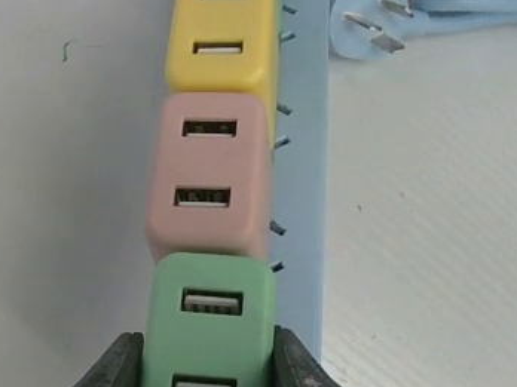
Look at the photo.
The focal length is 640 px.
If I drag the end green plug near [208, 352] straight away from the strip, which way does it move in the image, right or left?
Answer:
Left.
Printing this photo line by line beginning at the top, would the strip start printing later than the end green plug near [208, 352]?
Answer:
No.
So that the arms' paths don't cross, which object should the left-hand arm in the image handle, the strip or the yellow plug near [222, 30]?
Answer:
The yellow plug.
